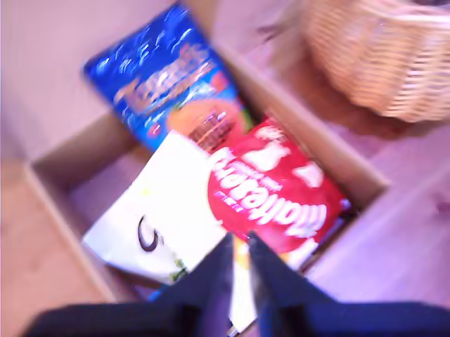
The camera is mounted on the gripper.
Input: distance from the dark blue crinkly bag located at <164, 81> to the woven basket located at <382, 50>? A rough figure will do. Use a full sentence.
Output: The Euclidean distance from the dark blue crinkly bag located at <164, 81> to the woven basket located at <382, 50> measures 0.18 m.
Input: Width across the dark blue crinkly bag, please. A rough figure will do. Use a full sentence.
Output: Edge to edge, the dark blue crinkly bag spans 0.10 m.
